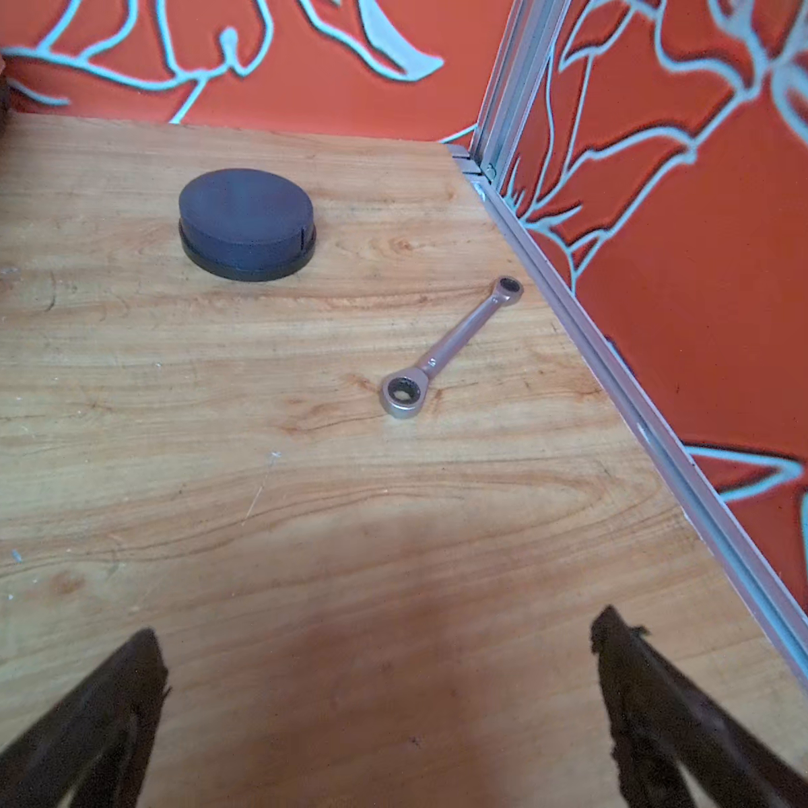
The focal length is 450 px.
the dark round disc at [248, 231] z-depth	10 in
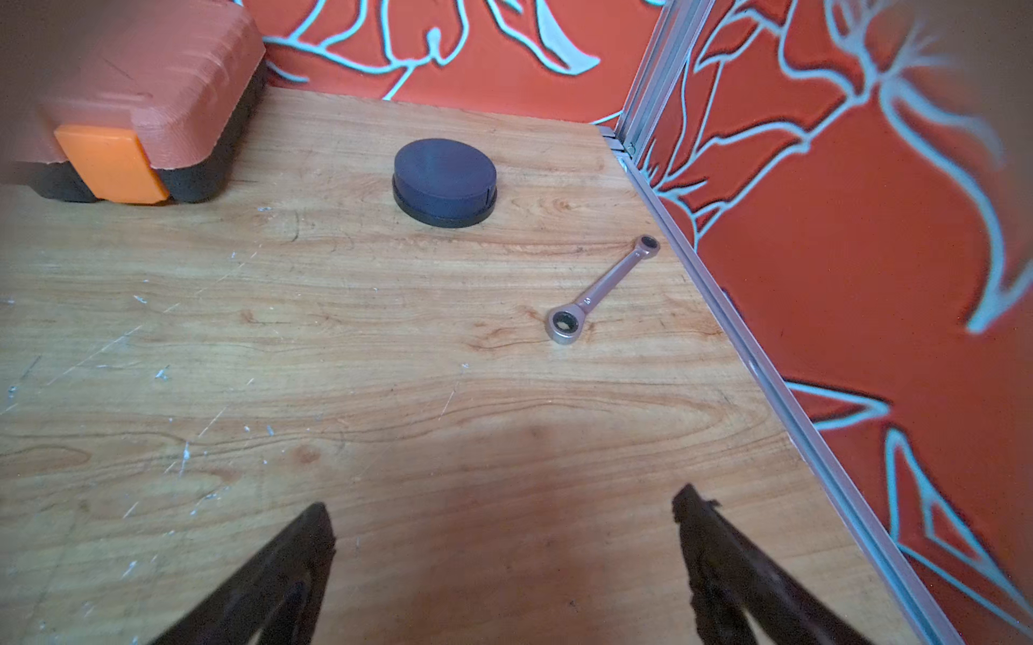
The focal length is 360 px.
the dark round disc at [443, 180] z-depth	11 in
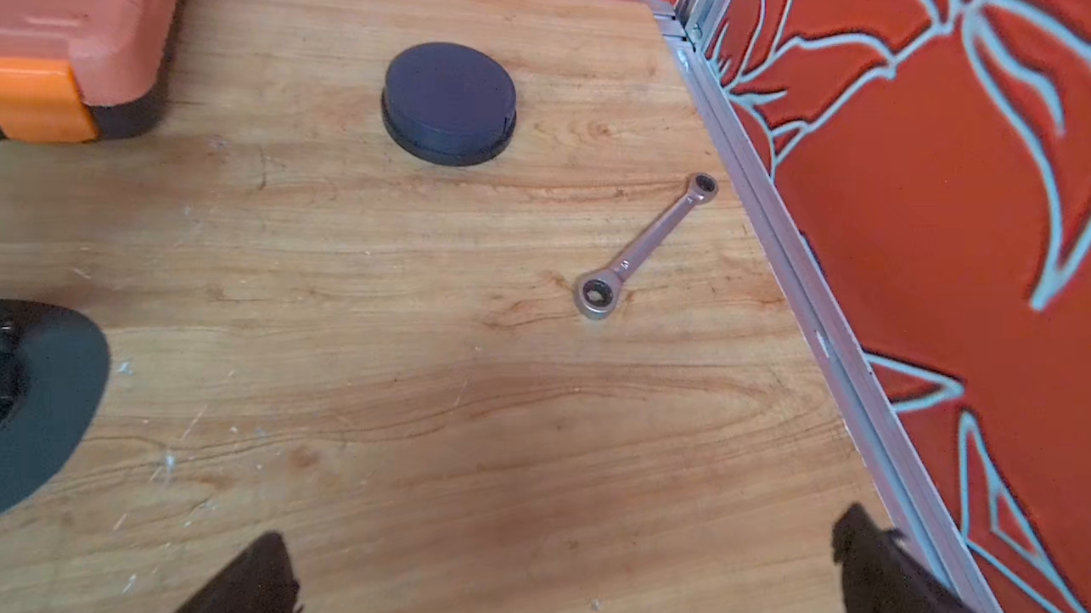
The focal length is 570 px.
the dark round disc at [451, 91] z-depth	14 in
